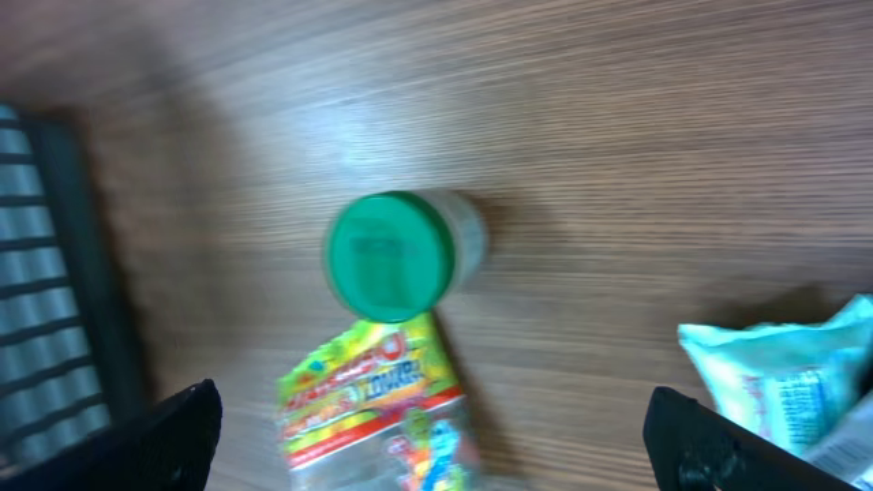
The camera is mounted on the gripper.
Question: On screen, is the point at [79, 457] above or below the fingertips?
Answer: below

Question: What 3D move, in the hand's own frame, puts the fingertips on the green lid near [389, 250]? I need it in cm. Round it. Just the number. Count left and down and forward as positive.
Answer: (2, 2, 13)

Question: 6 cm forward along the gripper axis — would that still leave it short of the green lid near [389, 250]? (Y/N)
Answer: Y

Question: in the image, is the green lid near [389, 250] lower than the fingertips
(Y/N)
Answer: N

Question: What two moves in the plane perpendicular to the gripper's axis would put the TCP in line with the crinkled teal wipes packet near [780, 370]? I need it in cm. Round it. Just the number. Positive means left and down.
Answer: (-16, 7)

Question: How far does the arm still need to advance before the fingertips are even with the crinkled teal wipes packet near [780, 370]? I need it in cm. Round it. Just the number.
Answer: 9

